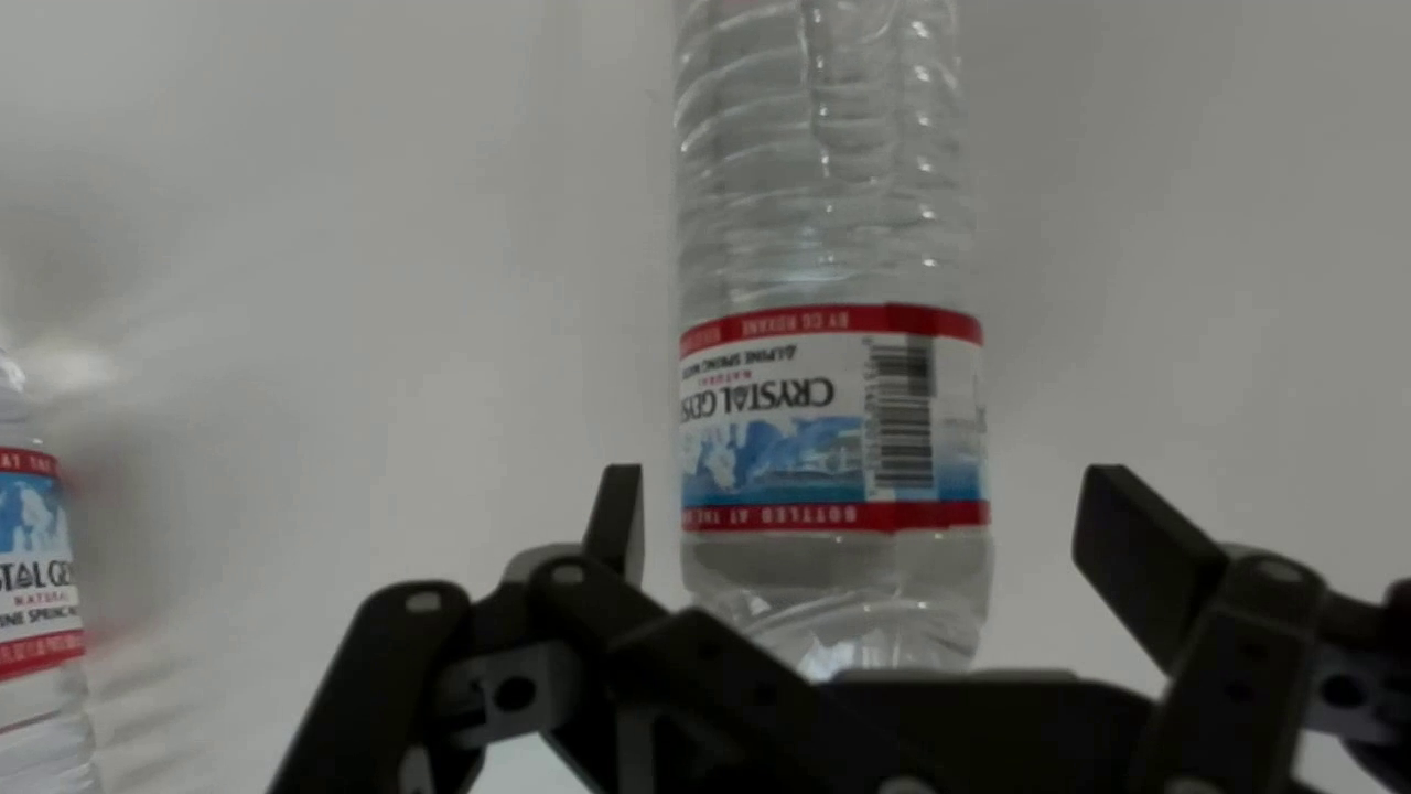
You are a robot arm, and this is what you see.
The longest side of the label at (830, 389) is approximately 5.8 cm.
